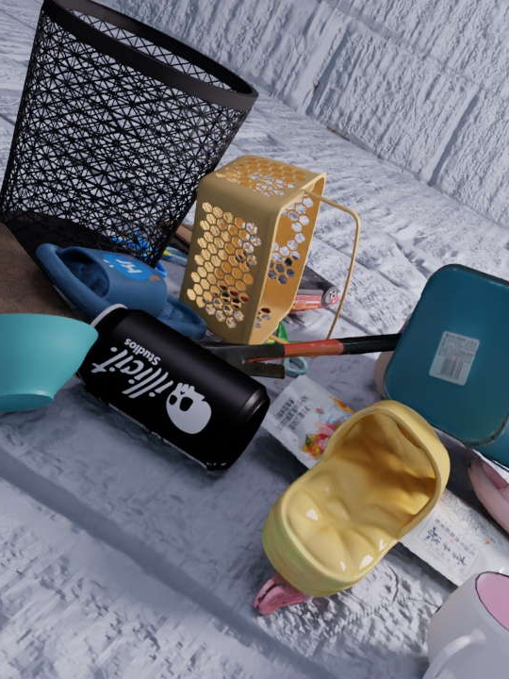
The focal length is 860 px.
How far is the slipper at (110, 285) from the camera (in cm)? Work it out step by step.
Edges: (37, 247), (204, 334)
Actual size parallel to the image plane ≈ 17.8 cm
Apparent size = √((204 - 37)² + (334 - 247)²) = 188 px
Depth = focal length × actual size / apparent size = 860 × 17.8 / 188 = 81.4 cm
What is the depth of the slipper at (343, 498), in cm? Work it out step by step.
Edges: (278, 574), (429, 424)
Actual size parallel to the image plane ≈ 16.5 cm
Apparent size = √((429 - 278)² + (574 - 424)²) = 213 px
Depth = focal length × actual size / apparent size = 860 × 16.5 / 213 = 66.6 cm
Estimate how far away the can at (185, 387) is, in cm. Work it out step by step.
Edges: (92, 322), (259, 428)
Actual size parallel to the image plane ≈ 16.0 cm
Apparent size = √((259 - 92)² + (428 - 322)²) = 198 px
Depth = focal length × actual size / apparent size = 860 × 16.0 / 198 = 69.5 cm
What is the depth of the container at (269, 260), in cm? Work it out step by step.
Edges: (258, 155), (258, 344)
Actual size parallel to the image plane ≈ 19.8 cm
Apparent size = 344 - 155 = 189 px
Depth = focal length × actual size / apparent size = 860 × 19.8 / 189 = 90.1 cm
